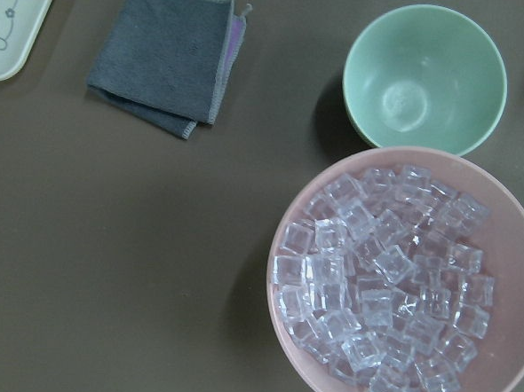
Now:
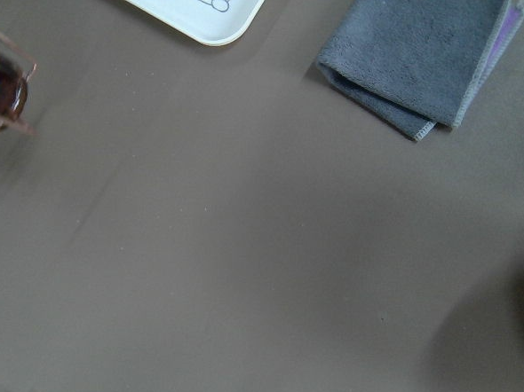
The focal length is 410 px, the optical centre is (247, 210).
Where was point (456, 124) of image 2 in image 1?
[211, 120]
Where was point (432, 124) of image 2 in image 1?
[194, 123]
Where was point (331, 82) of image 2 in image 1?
[106, 100]
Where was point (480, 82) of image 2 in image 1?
[224, 82]
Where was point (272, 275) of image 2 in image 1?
[84, 277]
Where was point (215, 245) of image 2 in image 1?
[28, 261]
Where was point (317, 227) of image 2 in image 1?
[116, 227]
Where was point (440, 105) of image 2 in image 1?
[195, 106]
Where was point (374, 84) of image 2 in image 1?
[139, 96]
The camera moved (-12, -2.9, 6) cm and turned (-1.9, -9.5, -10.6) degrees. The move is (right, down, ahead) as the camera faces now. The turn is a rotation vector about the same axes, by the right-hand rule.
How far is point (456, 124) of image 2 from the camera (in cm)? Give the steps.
In image 1: (211, 120)
Lens distortion: small
Corrected for the turn = (211, 120) rotated by (1.9, 9.5, 10.6) degrees = (297, 107)
Parallax in x = 297 - 456 = -159 px
Pixels from centre = 297 - 247 = 50 px
Depth = (focal length * move right - pixels from centre * move ahead) / parallax = (410 * (-12) - 50 * 6) / (-159) = (-4920 - 300) / (-159) = -5220 / (-159) = 32.8 cm
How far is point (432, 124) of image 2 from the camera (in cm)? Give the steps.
In image 1: (194, 123)
Lens distortion: small
Corrected for the turn = (194, 123) rotated by (1.9, 9.5, 10.6) degrees = (280, 107)
Parallax in x = 280 - 432 = -152 px
Pixels from centre = 280 - 247 = 33 px
Depth = (focal length * move right - pixels from centre * move ahead) / parallax = (410 * (-12) - 33 * 6) / (-152) = (-4920 - 198) / (-152) = -5118 / (-152) = 33.7 cm
